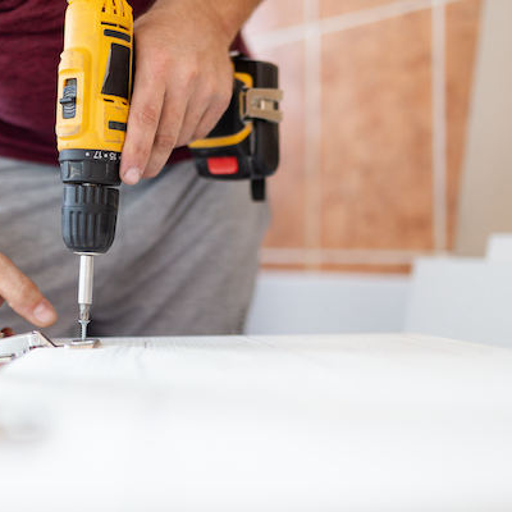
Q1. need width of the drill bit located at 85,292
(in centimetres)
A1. Close to 0.9 centimetres.

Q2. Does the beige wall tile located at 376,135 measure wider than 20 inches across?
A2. no

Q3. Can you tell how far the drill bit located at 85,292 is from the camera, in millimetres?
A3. It's about 478 millimetres away.

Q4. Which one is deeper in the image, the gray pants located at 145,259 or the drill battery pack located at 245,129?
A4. The gray pants, it's more distant.

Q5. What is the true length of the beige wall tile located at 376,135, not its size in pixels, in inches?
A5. around 17.8 inches

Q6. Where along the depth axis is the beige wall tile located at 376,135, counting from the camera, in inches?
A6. That's 53.8 inches.

